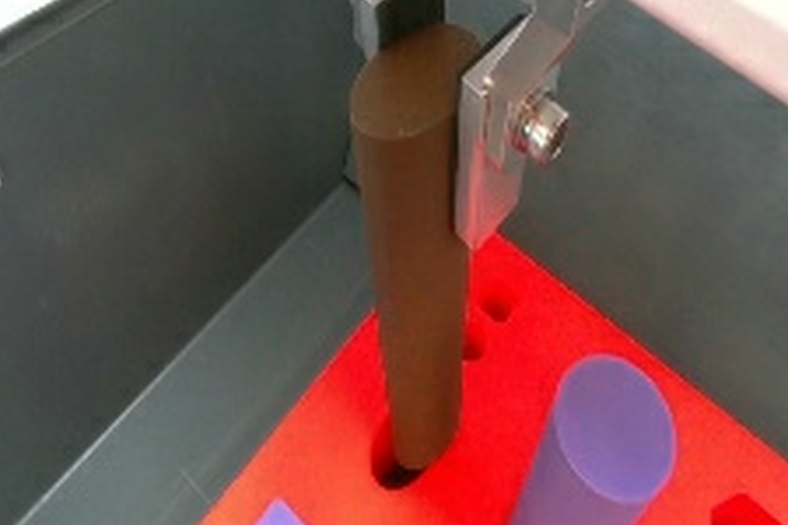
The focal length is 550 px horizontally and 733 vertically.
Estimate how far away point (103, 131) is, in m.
0.259
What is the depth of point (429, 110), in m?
0.117
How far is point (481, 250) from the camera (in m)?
0.306
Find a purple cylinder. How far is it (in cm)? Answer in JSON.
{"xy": [607, 453], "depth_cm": 14.2}
